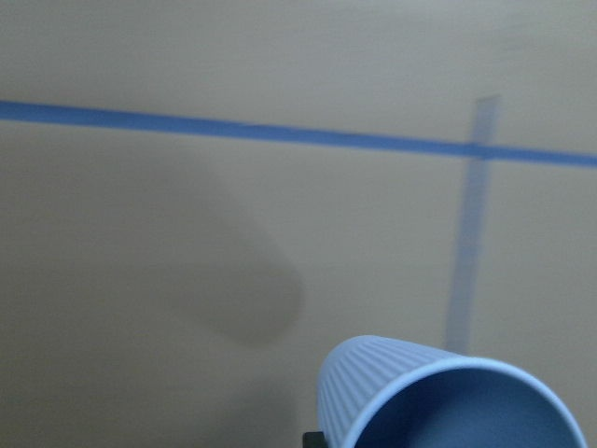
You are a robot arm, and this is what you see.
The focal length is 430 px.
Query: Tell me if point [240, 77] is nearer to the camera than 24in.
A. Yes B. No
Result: A
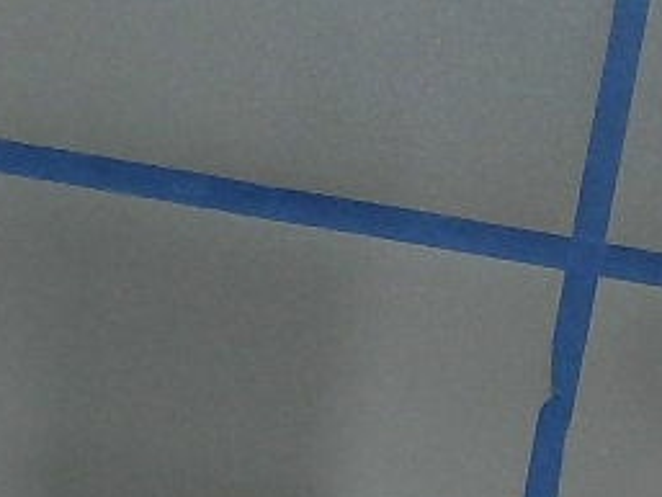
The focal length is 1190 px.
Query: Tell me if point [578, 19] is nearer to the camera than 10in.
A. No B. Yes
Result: A
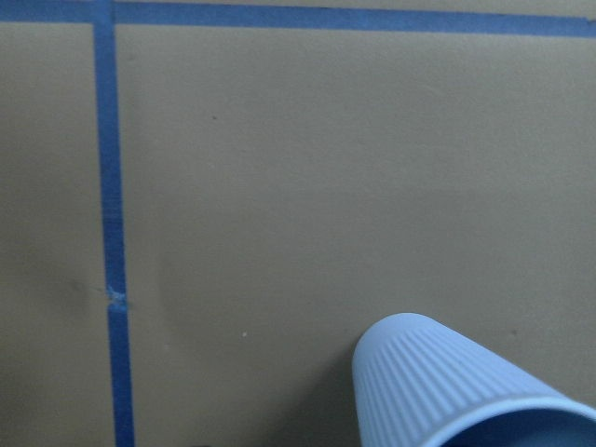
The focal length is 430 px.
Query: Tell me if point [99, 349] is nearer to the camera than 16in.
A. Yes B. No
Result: A
